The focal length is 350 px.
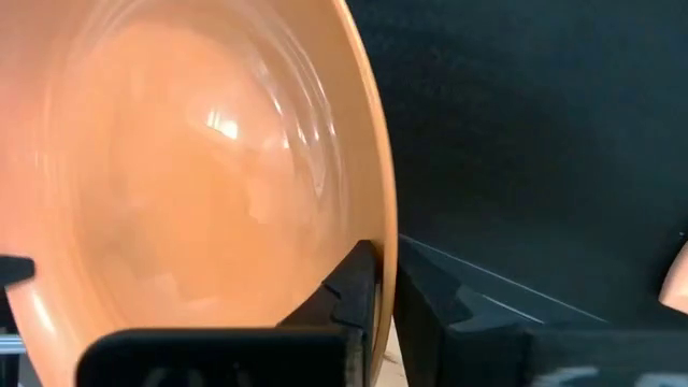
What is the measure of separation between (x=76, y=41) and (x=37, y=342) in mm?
163

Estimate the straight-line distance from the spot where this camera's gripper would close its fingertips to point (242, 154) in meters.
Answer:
0.066

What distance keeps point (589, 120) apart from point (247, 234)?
23.3 centimetres

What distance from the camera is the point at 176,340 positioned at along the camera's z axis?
1.34 inches

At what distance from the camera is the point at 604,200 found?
235 millimetres

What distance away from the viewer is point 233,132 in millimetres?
133

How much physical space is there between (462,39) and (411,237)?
0.159 m

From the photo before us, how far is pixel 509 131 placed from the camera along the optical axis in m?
0.255

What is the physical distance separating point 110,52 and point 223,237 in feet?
0.307

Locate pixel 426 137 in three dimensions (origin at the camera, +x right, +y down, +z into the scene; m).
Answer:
(0.060, -0.046, 0.279)

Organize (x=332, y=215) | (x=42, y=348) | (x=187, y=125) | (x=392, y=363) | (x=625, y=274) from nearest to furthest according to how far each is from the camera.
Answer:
(x=332, y=215) → (x=187, y=125) → (x=42, y=348) → (x=625, y=274) → (x=392, y=363)

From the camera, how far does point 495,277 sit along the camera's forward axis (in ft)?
0.883

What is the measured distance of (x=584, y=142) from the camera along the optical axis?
0.236m

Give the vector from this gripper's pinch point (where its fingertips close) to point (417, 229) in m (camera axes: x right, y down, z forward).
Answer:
(0.045, 0.011, 0.182)

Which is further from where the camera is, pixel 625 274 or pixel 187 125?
pixel 625 274

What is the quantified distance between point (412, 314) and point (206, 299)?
109 mm

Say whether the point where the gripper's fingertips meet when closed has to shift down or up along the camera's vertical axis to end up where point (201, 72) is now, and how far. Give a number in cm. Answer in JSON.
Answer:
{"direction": "up", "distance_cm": 6.5}

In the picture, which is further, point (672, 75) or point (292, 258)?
point (672, 75)

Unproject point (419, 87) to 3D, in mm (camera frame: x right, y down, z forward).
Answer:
(54, -85, 276)

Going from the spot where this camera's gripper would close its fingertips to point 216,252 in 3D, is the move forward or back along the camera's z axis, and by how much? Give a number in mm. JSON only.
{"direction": "forward", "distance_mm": 36}

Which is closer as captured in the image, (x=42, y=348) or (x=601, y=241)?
(x=42, y=348)

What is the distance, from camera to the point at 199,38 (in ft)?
0.421

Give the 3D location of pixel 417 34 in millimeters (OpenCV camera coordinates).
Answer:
(52, -125, 272)

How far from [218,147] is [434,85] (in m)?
0.191

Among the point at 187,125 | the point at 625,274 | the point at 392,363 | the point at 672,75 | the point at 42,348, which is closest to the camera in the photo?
the point at 187,125

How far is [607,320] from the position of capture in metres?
0.244

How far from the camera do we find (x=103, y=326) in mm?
196
